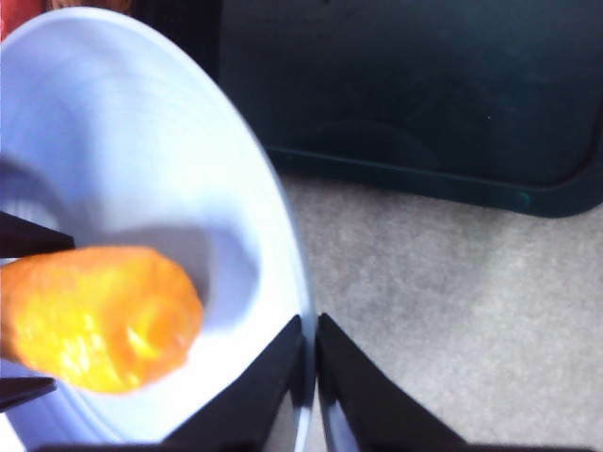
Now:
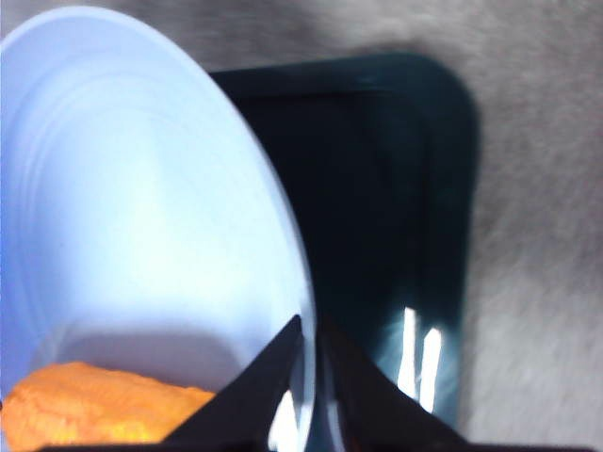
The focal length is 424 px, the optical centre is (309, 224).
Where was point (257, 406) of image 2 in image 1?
on the gripper
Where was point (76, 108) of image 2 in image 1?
out of view
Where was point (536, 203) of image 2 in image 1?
out of view
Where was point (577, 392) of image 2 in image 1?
out of view
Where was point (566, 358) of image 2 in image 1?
out of view
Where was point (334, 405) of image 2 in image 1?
on the gripper
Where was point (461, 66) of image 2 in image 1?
out of view
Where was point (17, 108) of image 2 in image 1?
out of view
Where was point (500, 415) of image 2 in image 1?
out of view
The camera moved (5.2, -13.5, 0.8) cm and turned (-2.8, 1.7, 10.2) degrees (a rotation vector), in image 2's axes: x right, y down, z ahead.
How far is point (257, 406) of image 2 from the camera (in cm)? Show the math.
Match in image 1: it moves with the camera, so can't triangulate
Depth ≈ 7.5 cm
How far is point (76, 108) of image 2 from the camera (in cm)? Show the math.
Match in image 1: out of view, so can't triangulate
Depth ≈ 15.9 cm
